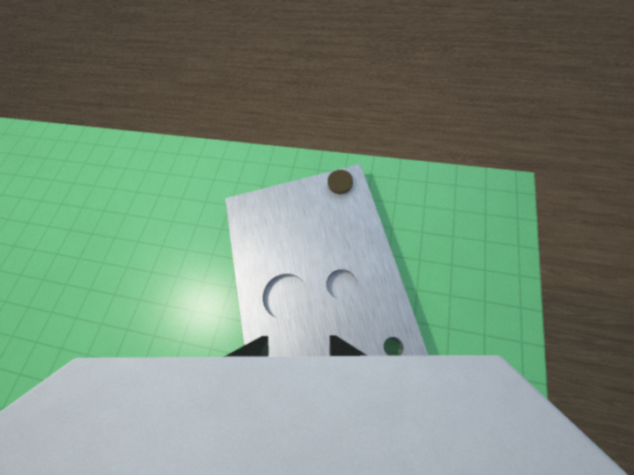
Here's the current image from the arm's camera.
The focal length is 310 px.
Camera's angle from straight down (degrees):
24 degrees
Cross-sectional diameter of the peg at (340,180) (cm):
2.8 centimetres
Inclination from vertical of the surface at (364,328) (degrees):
90 degrees
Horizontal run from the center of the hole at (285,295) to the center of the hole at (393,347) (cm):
10.9 centimetres
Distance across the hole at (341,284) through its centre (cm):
3.0 centimetres
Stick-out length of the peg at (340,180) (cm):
0.6 centimetres
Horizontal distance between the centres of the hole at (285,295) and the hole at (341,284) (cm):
5.6 centimetres
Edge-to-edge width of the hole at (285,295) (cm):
4.5 centimetres
